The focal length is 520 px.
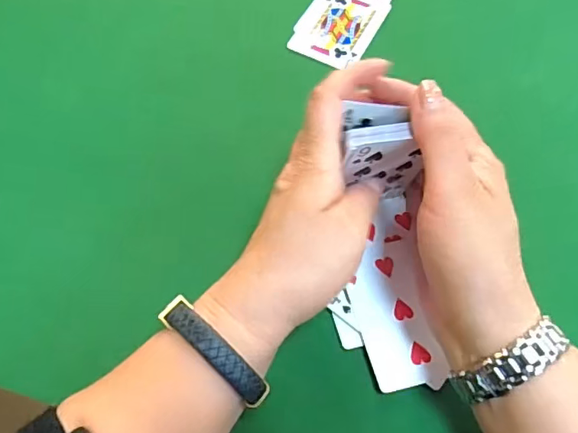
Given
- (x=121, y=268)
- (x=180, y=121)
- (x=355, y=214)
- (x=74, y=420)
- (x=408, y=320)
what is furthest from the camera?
(x=180, y=121)

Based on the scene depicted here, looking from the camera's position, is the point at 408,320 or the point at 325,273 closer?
the point at 325,273

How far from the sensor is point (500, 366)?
0.233 meters

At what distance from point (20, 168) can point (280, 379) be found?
0.233m

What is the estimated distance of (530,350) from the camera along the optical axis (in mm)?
230

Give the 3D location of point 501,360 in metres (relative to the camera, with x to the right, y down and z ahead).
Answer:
(0.095, 0.064, 0.233)

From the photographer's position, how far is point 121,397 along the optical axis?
232 millimetres

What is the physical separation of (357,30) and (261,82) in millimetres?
94

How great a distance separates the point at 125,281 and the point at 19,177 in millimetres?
105

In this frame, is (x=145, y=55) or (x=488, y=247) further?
(x=145, y=55)

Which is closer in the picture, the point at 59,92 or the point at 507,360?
the point at 507,360

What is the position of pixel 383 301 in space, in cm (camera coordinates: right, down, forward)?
(5.7, 5.1, 31.5)

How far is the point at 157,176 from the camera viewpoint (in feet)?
1.250

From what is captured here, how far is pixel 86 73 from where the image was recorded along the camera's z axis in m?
0.389

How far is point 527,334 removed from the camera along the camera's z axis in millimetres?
234

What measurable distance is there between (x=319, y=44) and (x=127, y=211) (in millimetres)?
201

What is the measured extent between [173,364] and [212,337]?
0.079ft

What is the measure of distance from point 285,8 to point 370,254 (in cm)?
23.1

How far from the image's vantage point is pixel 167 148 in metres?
0.386

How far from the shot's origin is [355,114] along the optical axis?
0.281 m

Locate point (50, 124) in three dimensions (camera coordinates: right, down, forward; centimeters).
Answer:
(-17.5, -6.8, 37.3)

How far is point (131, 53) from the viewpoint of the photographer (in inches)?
15.68

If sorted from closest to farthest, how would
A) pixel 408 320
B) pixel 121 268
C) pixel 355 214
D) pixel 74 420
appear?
pixel 74 420 → pixel 355 214 → pixel 408 320 → pixel 121 268
